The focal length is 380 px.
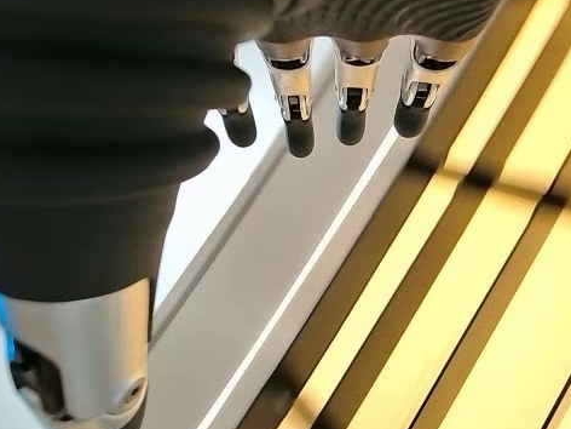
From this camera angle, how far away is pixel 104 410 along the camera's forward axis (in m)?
0.107

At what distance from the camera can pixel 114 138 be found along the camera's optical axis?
5.4cm

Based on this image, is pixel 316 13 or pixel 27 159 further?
pixel 316 13

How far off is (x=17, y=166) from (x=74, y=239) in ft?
0.047

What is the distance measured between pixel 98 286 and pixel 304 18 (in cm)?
6.2

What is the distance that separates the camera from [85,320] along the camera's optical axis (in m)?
0.070

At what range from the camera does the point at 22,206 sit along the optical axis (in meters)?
0.055

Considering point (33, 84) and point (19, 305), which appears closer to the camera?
point (33, 84)

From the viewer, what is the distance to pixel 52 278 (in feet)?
0.213

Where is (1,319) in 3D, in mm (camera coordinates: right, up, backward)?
(-51, -19, -71)

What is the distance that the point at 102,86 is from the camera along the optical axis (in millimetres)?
49

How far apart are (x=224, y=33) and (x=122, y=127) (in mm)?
19

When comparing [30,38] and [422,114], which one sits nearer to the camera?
[30,38]

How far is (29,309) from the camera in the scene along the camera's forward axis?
68 millimetres

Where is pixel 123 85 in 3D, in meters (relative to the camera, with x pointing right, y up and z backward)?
(-0.020, 0.016, -0.051)

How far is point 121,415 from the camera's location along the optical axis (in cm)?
10.2

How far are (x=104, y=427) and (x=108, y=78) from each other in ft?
0.362

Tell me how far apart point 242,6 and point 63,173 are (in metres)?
0.032

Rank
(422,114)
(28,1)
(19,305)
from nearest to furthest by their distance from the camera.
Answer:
(28,1), (19,305), (422,114)

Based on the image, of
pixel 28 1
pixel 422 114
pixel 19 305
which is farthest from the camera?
pixel 422 114

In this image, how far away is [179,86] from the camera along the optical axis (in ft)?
0.178

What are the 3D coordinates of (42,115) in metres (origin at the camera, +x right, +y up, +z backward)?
(-0.028, 0.011, -0.048)
